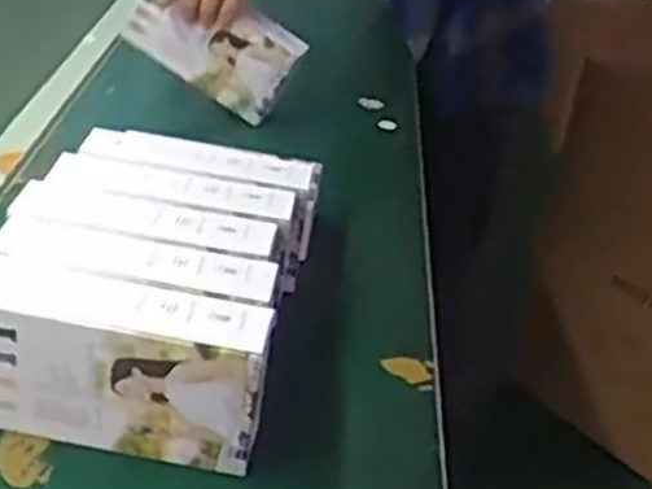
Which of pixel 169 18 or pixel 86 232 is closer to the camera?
pixel 86 232

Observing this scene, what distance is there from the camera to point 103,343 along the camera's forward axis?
0.58 m

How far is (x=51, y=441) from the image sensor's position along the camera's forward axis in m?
0.62

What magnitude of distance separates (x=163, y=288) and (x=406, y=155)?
0.51m

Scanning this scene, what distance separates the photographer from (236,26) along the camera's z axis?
3.354 ft

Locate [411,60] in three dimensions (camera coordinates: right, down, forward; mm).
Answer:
(119, -256, 1356)

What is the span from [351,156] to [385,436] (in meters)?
0.44

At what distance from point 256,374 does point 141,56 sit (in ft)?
1.93

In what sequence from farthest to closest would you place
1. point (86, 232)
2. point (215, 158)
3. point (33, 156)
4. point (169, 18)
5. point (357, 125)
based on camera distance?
1. point (357, 125)
2. point (169, 18)
3. point (33, 156)
4. point (215, 158)
5. point (86, 232)

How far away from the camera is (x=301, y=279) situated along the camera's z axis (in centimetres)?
80.7

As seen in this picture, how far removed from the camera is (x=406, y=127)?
1136 millimetres

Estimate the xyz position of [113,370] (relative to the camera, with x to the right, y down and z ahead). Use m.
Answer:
(-0.130, 0.077, 0.592)

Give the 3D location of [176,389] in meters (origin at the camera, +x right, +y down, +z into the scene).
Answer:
(-0.092, 0.089, 0.596)

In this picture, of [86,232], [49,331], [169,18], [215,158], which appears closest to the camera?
[49,331]

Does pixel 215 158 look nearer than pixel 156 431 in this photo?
No

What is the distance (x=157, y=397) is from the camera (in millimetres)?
599

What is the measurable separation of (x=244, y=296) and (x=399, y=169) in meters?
0.44

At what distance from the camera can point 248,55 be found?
104.0 cm

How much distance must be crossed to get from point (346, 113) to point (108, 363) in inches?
25.03

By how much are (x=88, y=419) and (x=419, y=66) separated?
3.002ft

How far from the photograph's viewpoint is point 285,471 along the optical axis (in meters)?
0.63

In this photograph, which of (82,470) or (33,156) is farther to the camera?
(33,156)

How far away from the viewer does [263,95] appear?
1.07 metres
